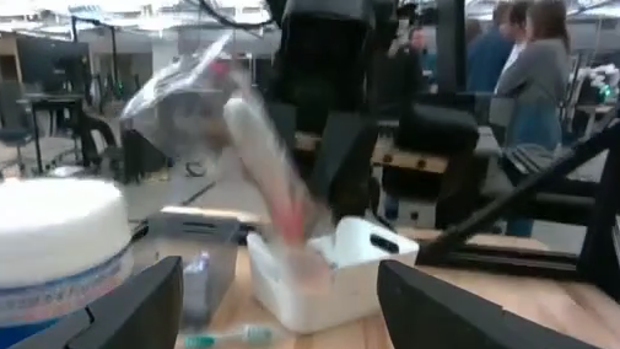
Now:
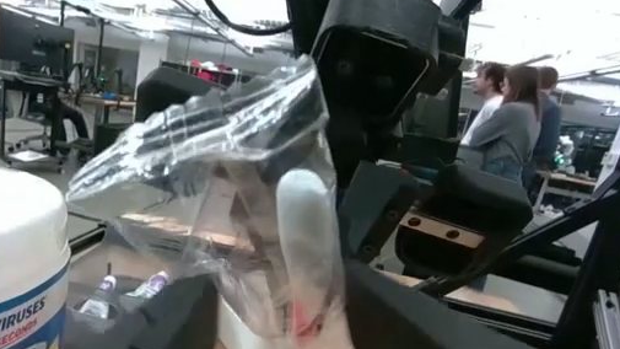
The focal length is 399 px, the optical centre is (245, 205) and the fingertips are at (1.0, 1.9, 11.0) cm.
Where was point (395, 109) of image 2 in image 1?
[356, 69]
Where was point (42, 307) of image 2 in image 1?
[118, 272]
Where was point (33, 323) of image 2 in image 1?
[111, 284]
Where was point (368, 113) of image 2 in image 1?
[333, 75]
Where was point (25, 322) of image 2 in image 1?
[109, 281]
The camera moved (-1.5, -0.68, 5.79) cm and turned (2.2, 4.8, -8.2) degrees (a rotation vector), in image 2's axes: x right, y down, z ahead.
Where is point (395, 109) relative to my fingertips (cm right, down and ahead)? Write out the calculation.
Match in image 1: (356, 69)
Lens distortion: small
Corrected for the turn = (356, 69) rotated by (-2.2, -4.8, 8.2) degrees = (336, 103)
Disparity in x = 336 − 395 = -59 px
Pixels from centre = 336 − 245 = 91 px
Depth = (focal length × move right − pixels from centre × move ahead) / disparity = (399 × (-1.5) − 91 × 5.79) / (-59) = (-598.5 − 526.89) / (-59) = -1125.39 / (-59) = 19.1 cm
Right of the camera = (x − centre x) × depth / focal length = (395 − 245) × 19.1 / 399 = 7.2 cm
Down from the camera = (y − centre y) × depth / focal length = (109 − 205) × 19.1 / 399 = -4.6 cm
From the fingertips = (right, down, depth) − fingertips = (7.2, -4.6, 19.1) − (1.0, 1.9, 11.0) = (6.2, -6.5, 8.1) cm
Would the fingertips close on that exact spot? no
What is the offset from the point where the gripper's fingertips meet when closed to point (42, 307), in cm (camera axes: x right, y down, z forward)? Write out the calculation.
Match in image 1: (118, 272)
Lens distortion: small
Corrected for the turn = (118, 272) rotated by (-2.2, -4.8, 8.2) degrees = (69, 268)
Disparity in y = 268 − 307 = -39 px
Pixels from centre = 268 − 205 = 63 px
Depth = (focal length × move down − pixels from centre × move ahead) / disparity = (399 × (-0.68) − 63 × 5.79) / (-39) = (-271.32 − 364.77) / (-39) = -636.09 / (-39) = 16.3 cm
Right of the camera = (x − centre x) × depth / focal length = (42 − 245) × 16.3 / 399 = -8.3 cm
Down from the camera = (y − centre y) × depth / focal length = (307 − 205) × 16.3 / 399 = 4.2 cm
From the fingertips = (right, down, depth) − fingertips = (-8.3, 4.2, 16.3) − (1.0, 1.9, 11.0) = (-9.3, 2.3, 5.3) cm
Would the fingertips close on that exact spot? no
